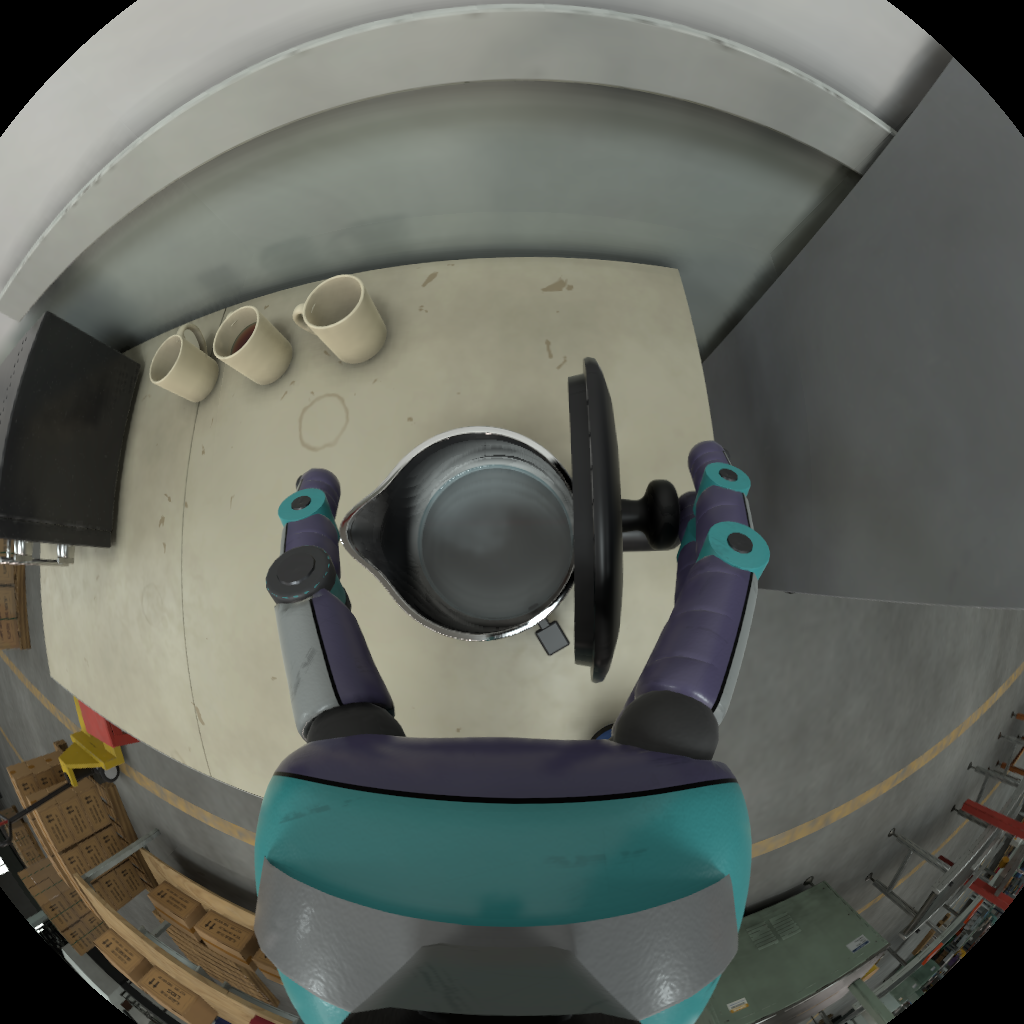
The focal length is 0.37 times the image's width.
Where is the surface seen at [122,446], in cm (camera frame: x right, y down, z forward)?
(-74.0, -12.4, 44.8)

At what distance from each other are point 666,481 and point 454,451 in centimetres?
17.2

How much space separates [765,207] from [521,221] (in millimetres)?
338

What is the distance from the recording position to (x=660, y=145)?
0.261m

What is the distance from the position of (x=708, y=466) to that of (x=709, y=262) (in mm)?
575

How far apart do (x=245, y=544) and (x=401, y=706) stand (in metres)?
0.291

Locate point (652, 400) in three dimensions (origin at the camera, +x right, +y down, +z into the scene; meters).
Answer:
(0.171, -0.136, 0.430)

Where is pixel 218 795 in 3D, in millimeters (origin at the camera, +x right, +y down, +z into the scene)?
(-1431, 1382, 1097)

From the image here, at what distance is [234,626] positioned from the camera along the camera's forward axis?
16.09 inches

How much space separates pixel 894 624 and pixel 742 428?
1701mm

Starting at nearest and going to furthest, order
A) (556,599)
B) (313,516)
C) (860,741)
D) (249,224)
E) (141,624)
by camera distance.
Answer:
(313,516) → (556,599) → (249,224) → (141,624) → (860,741)

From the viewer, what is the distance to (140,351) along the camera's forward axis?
18.59 inches

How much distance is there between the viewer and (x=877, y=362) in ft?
0.822

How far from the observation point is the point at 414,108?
0.222 meters

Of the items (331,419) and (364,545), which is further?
(331,419)

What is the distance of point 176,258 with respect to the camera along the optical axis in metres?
0.333

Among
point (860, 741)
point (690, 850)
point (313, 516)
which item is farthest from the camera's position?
point (860, 741)

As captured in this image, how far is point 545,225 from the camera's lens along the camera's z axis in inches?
16.39

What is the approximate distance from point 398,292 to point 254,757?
701mm

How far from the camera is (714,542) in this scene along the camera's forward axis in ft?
0.230

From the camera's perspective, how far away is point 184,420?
0.446m

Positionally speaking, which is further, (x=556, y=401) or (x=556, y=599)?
(x=556, y=401)

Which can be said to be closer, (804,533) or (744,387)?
(804,533)
